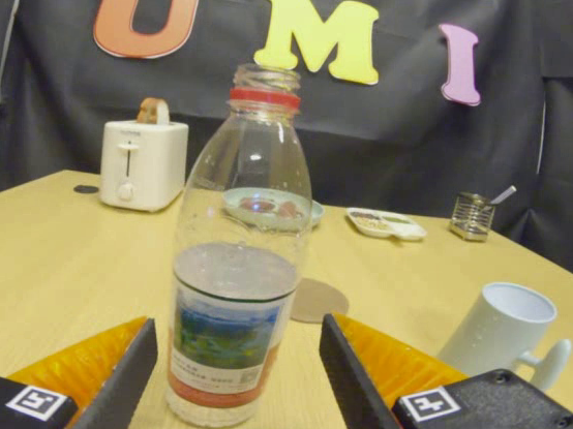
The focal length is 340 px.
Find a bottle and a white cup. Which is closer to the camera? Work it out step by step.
Bottle: at (245, 209), depth ≈ 12.9 cm
White cup: at (493, 340), depth ≈ 16.2 cm
Compare the depths: 12.9 < 16.2
Closer: bottle
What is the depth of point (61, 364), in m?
0.094
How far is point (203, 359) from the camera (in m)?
0.142
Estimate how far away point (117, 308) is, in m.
0.281
